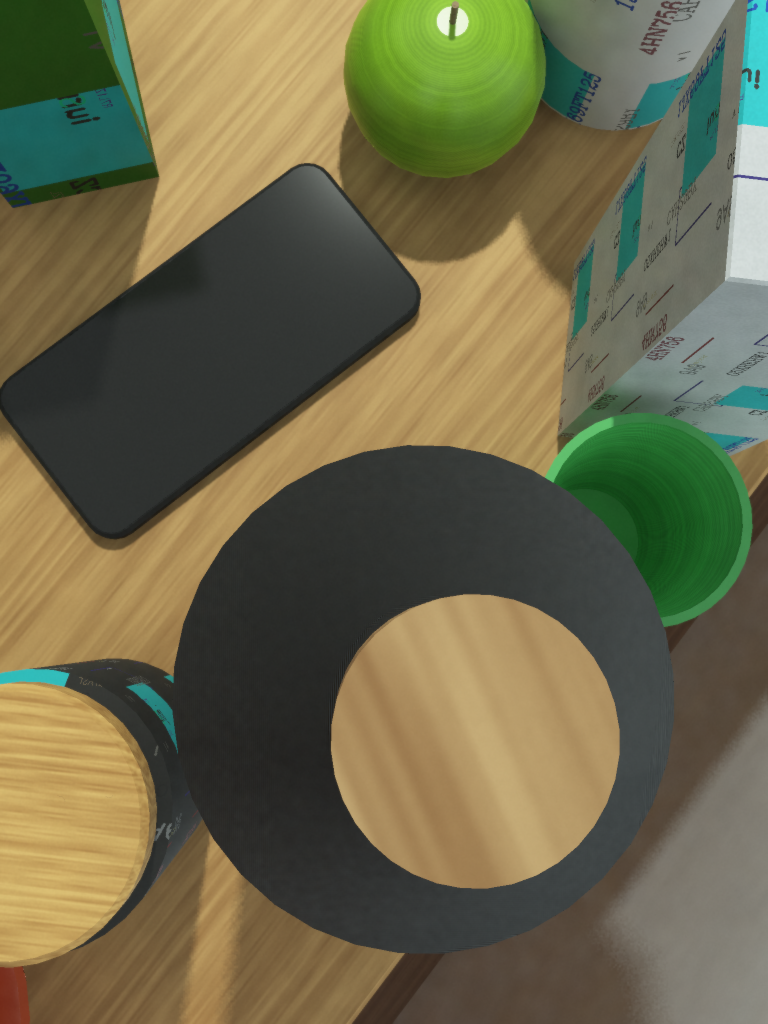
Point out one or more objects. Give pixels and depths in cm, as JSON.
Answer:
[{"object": "phone", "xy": [209, 350], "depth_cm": 42.5}, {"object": "cup", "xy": [664, 505], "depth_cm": 39.5}]

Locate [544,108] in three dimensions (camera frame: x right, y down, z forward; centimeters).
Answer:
(6.6, -16.5, 44.7)

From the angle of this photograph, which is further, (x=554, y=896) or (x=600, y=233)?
(x=600, y=233)

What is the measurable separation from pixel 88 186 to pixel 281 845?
337 mm

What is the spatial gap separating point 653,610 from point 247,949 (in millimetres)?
281

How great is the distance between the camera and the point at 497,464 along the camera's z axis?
192 millimetres

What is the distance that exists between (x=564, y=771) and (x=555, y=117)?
387 millimetres

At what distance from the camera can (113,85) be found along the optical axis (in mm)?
364

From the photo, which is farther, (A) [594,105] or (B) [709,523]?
(A) [594,105]

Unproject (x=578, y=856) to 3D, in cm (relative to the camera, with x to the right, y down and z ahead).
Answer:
(3.0, 5.3, 16.7)

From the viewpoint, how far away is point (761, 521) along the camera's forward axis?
130.1cm

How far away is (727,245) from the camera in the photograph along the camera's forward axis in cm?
24.0

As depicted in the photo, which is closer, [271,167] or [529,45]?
[529,45]

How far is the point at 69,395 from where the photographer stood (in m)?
0.42

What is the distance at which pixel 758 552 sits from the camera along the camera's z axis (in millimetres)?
1251

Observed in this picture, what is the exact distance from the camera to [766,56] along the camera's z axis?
0.24 m

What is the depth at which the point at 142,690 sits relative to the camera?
343mm

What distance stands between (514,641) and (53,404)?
1.120ft
